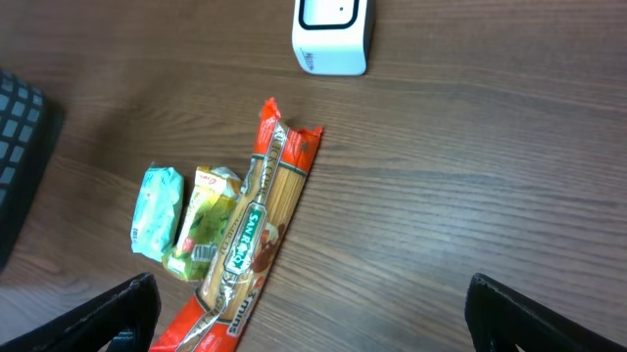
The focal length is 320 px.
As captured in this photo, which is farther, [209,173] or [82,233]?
[82,233]

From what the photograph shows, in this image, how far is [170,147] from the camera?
0.48 meters

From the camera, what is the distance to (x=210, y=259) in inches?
15.13

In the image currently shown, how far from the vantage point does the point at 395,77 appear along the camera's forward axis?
1.288 feet

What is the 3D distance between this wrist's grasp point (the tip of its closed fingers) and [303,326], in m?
0.29

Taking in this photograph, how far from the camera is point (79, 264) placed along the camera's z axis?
0.48 m

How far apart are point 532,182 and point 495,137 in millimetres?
58

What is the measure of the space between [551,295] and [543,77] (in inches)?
8.74

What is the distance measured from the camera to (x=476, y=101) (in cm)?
35.3

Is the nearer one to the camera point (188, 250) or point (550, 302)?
point (550, 302)

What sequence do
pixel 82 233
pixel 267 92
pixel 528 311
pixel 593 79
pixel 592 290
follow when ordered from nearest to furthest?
pixel 528 311 → pixel 592 290 → pixel 593 79 → pixel 267 92 → pixel 82 233

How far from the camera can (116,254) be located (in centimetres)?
46.2

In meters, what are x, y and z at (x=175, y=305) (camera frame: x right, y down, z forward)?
(-0.174, 0.169, 0.407)

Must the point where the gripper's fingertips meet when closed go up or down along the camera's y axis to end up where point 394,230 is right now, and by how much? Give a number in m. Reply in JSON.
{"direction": "down", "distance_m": 0.026}

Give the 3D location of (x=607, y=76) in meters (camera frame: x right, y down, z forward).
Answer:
(0.298, -0.098, 0.317)

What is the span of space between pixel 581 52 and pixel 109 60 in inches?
28.31

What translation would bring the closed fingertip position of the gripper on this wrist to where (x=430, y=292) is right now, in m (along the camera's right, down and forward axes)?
(0.120, 0.084, 0.222)

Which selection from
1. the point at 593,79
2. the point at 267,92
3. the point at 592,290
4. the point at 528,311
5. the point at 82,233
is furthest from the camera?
the point at 82,233

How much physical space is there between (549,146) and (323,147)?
0.24 m

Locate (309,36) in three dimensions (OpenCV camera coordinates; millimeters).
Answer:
(-2, -164, 376)

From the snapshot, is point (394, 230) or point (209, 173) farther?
point (209, 173)

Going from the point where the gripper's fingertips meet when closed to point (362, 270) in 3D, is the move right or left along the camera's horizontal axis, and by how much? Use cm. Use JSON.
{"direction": "right", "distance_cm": 5.7}

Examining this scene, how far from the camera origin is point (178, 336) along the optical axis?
1.081 ft

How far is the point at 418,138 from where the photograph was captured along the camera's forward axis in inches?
14.26

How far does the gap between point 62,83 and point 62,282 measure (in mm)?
390

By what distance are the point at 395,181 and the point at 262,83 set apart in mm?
238

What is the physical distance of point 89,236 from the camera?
1.606ft
